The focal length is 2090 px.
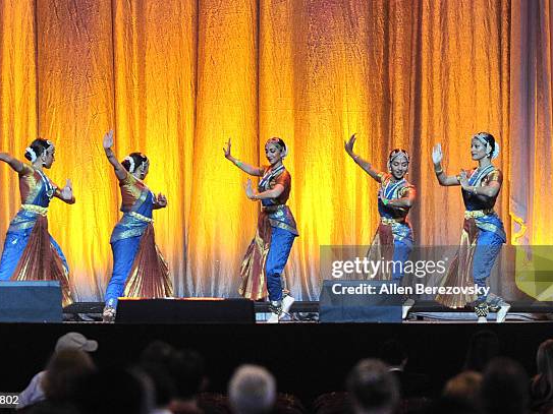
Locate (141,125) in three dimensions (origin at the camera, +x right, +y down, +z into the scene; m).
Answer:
(-1.18, -0.71, 18.25)

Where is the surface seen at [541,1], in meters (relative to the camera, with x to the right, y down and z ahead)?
(2.26, -1.76, 17.85)

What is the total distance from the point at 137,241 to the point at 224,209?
2.92 meters

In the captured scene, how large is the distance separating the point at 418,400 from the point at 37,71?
10.4 m

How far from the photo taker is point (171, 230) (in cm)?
1833

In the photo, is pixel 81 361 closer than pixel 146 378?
No

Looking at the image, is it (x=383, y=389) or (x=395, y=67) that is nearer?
(x=383, y=389)

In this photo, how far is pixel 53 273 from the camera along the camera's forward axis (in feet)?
49.4

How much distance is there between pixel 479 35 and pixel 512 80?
50 centimetres

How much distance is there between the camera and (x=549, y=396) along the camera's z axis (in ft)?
27.3

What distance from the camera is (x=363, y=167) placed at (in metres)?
15.4

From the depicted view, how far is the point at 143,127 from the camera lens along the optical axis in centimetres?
1825

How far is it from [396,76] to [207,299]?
243 inches

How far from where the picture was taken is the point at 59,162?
18201 mm

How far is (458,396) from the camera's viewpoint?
18.1 feet

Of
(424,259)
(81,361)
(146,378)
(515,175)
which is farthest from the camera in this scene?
(515,175)

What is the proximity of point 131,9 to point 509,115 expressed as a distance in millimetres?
3412

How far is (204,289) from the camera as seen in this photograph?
1826 cm

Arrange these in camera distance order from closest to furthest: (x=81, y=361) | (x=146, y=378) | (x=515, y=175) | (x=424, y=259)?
(x=146, y=378) → (x=81, y=361) → (x=424, y=259) → (x=515, y=175)

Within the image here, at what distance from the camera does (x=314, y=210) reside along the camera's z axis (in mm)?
18340

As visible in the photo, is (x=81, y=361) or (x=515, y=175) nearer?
(x=81, y=361)

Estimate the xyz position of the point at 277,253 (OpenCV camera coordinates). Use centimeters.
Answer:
(1, 34, 1518)

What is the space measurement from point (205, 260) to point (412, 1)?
2900 millimetres
